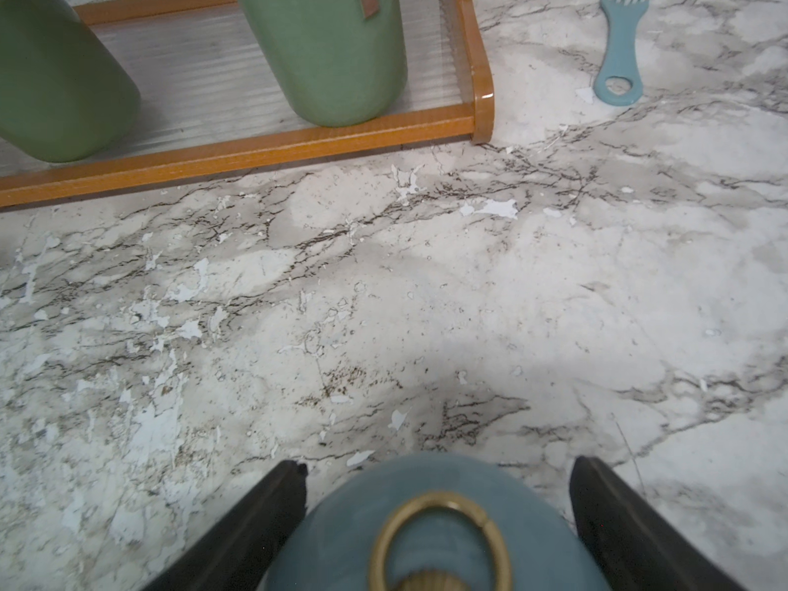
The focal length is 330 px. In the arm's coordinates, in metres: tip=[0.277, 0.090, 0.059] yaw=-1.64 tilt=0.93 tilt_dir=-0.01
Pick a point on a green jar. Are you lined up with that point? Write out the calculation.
Green jar: at (333, 52)
Where the gripper would land if lowered straight down: (447, 483)
Offset right in the image ≈ -0.051 m
Offset up in the image ≈ 0.169 m
Image right, in the arm's axes = (cos(yaw), sin(yaw)) = (cos(-1.64), sin(-1.64)) = (-0.069, -0.998)
Image up, in the arm's axes = (-sin(yaw), cos(yaw)) = (0.998, -0.069)
Move = offset right · image right + offset up · image up = -0.051 · (-0.069, -0.998) + 0.169 · (0.998, -0.069) = (0.172, 0.039) m
Goal = tip + move = (0.277, 0.090) + (0.172, 0.039) = (0.449, 0.129) m
Distance to move = √(0.172² + 0.039²) = 0.176 m
Lined up (within 0.02 m)? 0.176 ≥ 0.02, so no
